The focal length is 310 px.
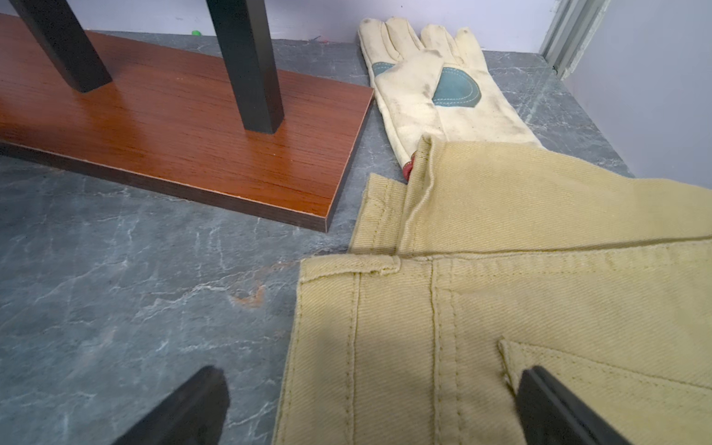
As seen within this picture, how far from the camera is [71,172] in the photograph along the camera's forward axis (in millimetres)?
231

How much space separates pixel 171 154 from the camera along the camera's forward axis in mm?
226

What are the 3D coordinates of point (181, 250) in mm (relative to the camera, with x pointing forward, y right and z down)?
(197, -108, 16)

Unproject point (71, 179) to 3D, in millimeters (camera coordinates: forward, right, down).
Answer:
(227, -202, -29)

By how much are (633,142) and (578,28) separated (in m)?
0.17

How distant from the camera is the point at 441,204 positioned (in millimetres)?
207

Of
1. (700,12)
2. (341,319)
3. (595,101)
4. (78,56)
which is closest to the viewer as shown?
(341,319)

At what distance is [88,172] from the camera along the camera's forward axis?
227 mm

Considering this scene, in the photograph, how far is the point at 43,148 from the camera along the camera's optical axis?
0.22 metres

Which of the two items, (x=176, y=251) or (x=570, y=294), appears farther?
(x=176, y=251)

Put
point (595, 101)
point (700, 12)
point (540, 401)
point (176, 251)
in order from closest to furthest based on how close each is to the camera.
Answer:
point (540, 401), point (176, 251), point (700, 12), point (595, 101)

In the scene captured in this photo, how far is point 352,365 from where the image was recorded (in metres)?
0.15

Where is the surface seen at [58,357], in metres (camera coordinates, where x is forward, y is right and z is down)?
(0.160, -0.147, 0.062)

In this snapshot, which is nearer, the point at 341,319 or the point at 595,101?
the point at 341,319

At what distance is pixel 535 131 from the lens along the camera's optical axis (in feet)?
0.97

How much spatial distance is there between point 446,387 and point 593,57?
445 millimetres

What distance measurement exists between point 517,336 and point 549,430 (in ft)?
0.27

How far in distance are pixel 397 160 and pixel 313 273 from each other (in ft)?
0.39

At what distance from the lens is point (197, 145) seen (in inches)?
9.10

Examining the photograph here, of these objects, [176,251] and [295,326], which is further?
[176,251]

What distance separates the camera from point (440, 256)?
17.9cm

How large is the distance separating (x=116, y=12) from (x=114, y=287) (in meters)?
0.33

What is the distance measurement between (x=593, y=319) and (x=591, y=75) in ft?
1.21
